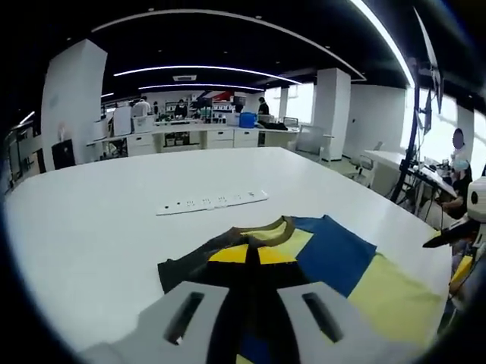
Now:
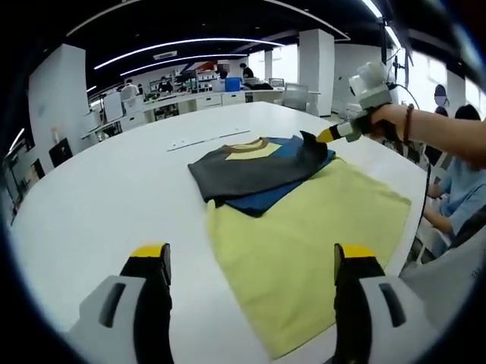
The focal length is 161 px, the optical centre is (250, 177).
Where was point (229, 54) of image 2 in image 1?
[246, 87]
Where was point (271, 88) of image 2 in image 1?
[286, 128]
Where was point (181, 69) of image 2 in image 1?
[197, 95]
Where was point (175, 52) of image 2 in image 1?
[195, 77]
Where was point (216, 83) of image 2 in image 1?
[231, 116]
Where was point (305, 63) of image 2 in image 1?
[321, 103]
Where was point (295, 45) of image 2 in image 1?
[311, 84]
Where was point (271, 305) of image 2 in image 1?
out of view
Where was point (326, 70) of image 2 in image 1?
[340, 112]
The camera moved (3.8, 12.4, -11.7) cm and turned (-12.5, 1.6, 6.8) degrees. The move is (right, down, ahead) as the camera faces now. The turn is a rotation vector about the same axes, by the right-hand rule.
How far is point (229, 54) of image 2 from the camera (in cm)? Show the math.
Match in image 1: (246, 87)
Lens distortion: too large to triangulate
Estimated depth ≈ 546.7 cm
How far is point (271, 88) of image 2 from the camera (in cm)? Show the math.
Match in image 1: (286, 128)
Lens distortion: too large to triangulate
Estimated depth ≈ 261.1 cm
